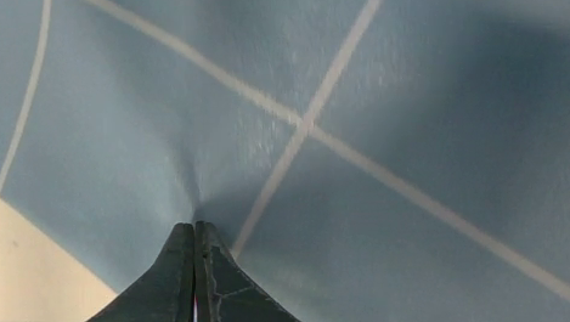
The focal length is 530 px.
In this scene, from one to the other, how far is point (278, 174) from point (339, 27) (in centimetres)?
4.0

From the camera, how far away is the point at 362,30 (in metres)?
0.122

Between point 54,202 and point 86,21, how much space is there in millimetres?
65

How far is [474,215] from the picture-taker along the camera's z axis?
0.124 meters

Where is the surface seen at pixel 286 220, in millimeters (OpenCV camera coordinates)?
(0, 16, 141)

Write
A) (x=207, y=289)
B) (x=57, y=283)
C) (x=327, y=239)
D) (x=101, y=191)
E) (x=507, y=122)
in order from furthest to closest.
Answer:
(x=57, y=283) > (x=101, y=191) > (x=327, y=239) > (x=507, y=122) > (x=207, y=289)

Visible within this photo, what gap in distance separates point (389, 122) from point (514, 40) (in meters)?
0.029

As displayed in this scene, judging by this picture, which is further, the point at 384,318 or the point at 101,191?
the point at 101,191

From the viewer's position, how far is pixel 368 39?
12.2 centimetres

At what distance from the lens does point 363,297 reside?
0.139 m

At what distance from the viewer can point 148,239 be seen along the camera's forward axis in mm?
161

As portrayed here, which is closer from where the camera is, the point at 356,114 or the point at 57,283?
the point at 356,114

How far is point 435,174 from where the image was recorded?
0.409 feet

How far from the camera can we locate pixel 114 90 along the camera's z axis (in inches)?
5.91

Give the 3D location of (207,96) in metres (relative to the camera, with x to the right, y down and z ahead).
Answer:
(-0.021, -0.017, 0.140)

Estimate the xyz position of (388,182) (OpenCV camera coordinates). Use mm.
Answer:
(24, 5, 129)

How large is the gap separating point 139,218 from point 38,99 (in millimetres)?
52

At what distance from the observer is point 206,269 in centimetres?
10.6

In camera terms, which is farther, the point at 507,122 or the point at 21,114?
the point at 21,114

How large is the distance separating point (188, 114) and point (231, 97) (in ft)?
0.047

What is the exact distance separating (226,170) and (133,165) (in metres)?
0.032

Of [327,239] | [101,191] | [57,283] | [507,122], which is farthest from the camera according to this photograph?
[57,283]

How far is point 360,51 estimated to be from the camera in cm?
12.3
